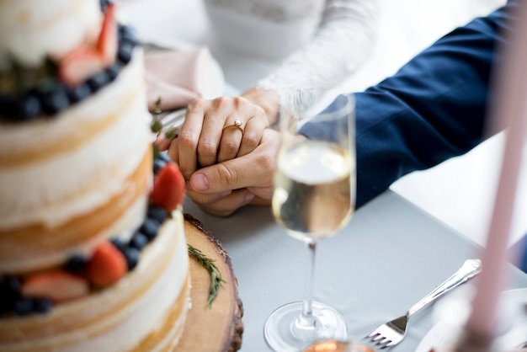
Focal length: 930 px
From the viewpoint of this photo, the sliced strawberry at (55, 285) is 66.9 centimetres away.
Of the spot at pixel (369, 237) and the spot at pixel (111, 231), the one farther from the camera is the spot at pixel (369, 237).
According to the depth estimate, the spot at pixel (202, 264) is 83.3 centimetres from the camera.
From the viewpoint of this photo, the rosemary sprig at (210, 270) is 82.4 centimetres away.
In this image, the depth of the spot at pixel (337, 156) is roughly 76.3 centimetres.
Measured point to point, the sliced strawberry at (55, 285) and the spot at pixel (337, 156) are 24.8 centimetres apart.
